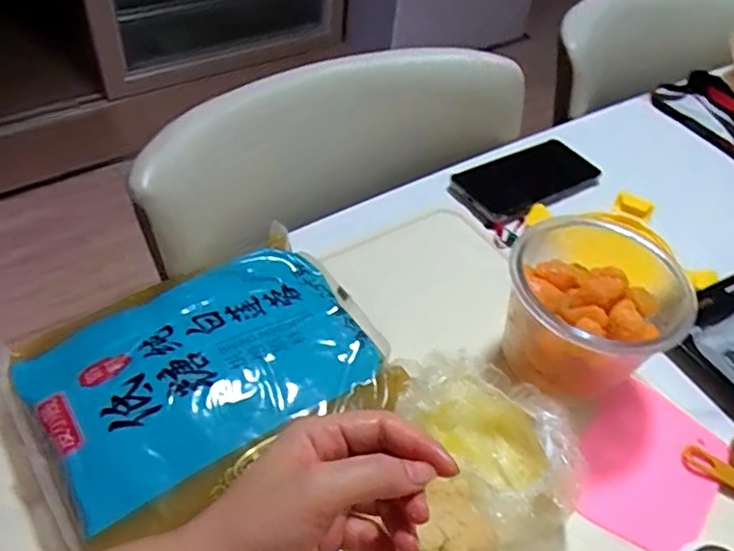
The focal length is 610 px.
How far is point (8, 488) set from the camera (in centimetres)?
39.2

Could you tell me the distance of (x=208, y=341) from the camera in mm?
413

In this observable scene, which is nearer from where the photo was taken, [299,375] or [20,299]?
[299,375]

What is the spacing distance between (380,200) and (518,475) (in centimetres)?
31.7

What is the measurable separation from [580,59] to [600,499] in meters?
0.535

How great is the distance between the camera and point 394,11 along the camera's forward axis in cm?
208.8

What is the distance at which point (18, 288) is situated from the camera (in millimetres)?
1464

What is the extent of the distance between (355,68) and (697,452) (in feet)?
1.589

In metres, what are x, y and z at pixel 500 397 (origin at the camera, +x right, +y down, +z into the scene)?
(0.094, 0.086, 0.430)

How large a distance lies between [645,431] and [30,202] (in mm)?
1642

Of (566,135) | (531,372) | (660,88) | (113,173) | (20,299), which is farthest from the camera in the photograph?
(113,173)

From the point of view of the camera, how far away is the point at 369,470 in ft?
0.915

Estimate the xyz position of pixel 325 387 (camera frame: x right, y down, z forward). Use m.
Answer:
(-0.028, 0.075, 0.412)

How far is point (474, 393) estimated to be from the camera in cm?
43.0

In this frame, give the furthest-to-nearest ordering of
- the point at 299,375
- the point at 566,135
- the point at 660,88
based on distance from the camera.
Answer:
the point at 660,88 > the point at 566,135 > the point at 299,375

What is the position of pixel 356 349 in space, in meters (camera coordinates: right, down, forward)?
(-0.007, 0.053, 0.437)

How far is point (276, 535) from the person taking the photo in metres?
0.257

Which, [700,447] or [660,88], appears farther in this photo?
[660,88]

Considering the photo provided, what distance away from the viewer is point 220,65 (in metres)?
2.120

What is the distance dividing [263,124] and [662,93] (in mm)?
535

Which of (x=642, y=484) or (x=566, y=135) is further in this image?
(x=566, y=135)

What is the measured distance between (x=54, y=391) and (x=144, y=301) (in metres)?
0.094

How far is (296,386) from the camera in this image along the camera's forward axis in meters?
0.414
